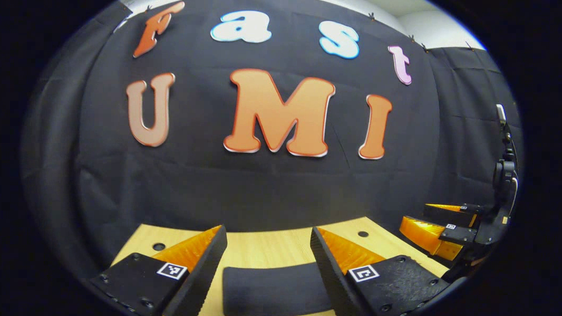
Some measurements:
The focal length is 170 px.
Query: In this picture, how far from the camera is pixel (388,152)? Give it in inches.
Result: 22 inches
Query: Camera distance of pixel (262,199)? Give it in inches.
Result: 22 inches
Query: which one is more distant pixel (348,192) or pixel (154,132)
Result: Pixel (348,192)
